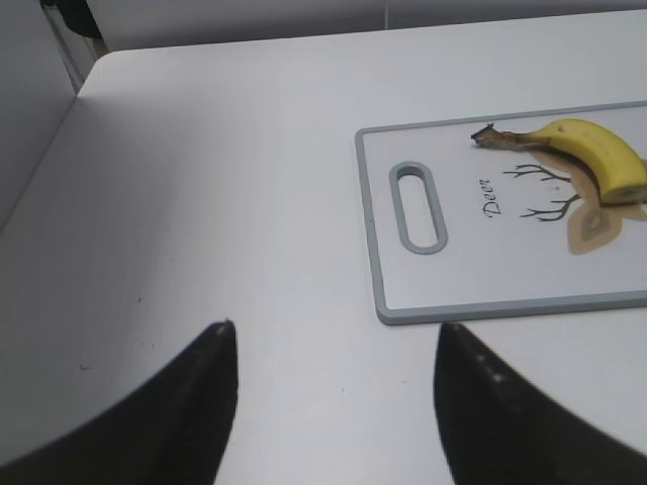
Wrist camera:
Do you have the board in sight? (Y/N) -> Y
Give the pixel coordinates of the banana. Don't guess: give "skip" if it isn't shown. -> (597, 152)
